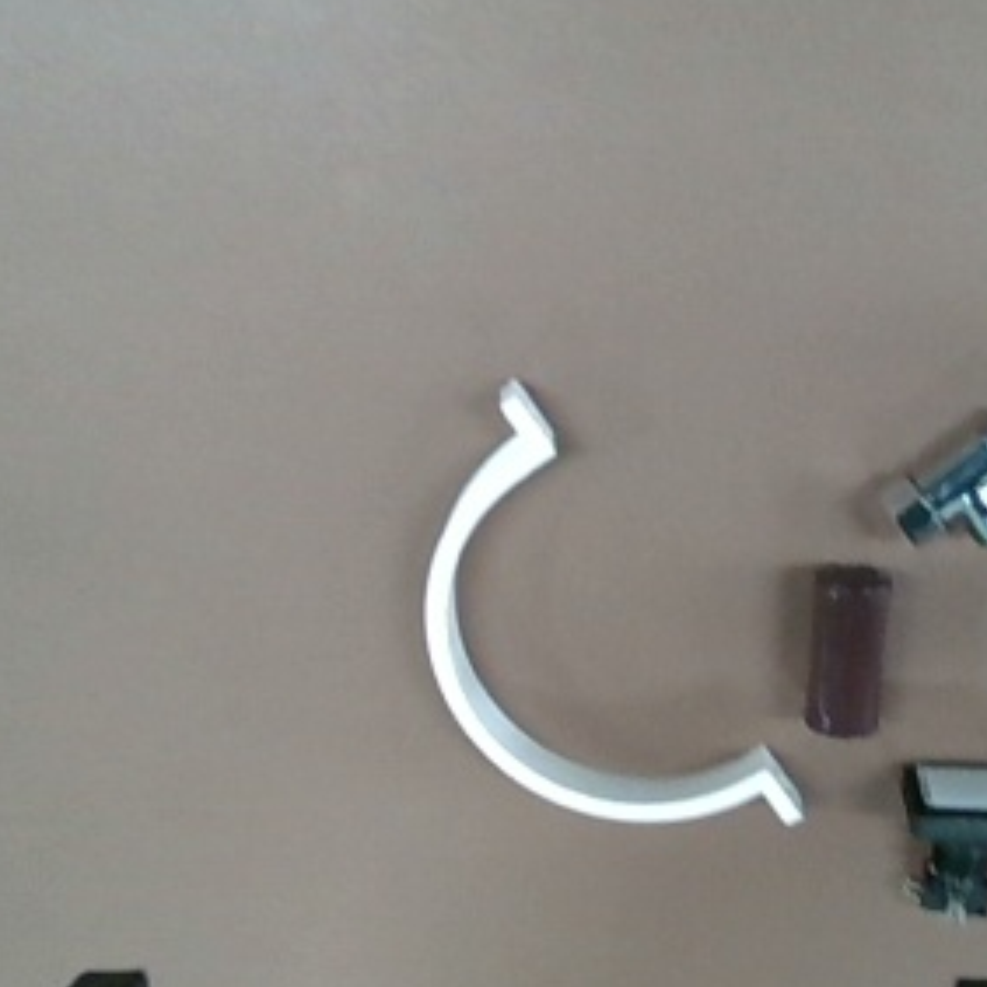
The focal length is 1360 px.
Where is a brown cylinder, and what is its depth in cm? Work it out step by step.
Position in the image: (848, 593)
Edge pixels: (843, 737), (853, 566)
Apparent size = √((853 - 843)² + (737 - 566)²) = 171 px
Physical size ≈ 6.5 cm
Depth = focal length · physical size / apparent size = 1360 · 6.5 / 171 = 51.7 cm
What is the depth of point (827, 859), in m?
0.558
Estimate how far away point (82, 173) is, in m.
0.486
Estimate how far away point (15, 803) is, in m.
0.560
